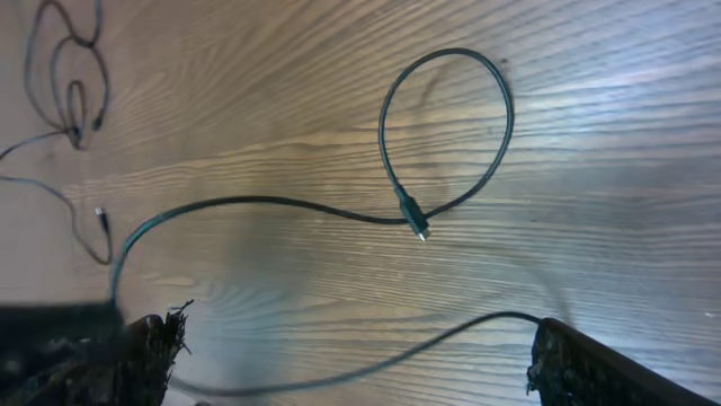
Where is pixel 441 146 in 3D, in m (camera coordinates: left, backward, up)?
(-0.064, -0.279, 0.042)

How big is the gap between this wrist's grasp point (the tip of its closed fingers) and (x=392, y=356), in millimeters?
267

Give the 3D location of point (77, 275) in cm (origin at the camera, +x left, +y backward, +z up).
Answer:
(60.2, -77.8, -16.0)

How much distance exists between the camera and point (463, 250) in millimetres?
282

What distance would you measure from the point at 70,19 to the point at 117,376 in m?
0.768

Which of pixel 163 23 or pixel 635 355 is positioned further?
pixel 163 23

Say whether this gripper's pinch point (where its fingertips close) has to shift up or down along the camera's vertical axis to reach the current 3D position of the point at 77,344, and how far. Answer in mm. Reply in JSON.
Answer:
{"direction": "down", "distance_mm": 38}

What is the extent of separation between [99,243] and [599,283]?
0.782 m

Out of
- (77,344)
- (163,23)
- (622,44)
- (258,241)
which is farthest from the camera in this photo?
(163,23)

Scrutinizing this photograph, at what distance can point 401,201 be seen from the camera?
302 millimetres

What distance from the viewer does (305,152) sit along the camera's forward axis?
35.7cm

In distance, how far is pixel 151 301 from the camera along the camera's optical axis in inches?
23.52

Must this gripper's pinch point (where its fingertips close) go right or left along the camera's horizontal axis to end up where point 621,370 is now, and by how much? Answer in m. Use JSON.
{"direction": "right", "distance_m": 0.049}

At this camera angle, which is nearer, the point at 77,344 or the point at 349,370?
the point at 77,344

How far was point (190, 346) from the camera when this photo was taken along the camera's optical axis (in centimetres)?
54.8

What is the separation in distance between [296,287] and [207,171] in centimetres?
18.6

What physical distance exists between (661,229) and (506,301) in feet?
0.348

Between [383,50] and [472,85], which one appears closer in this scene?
[472,85]

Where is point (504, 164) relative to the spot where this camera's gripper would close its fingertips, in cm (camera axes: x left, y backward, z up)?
(-10.3, -16.0, 6.1)

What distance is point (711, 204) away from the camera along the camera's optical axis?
0.197 m

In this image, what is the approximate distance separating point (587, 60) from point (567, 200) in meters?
0.086

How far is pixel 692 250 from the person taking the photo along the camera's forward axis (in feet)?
0.673

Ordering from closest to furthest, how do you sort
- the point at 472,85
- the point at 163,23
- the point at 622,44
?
1. the point at 622,44
2. the point at 472,85
3. the point at 163,23

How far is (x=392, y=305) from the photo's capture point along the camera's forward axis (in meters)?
0.327

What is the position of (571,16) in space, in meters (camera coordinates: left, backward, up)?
(-0.130, -0.220, 0.112)

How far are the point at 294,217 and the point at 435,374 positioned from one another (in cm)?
19.9

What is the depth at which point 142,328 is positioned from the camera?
3.21 inches
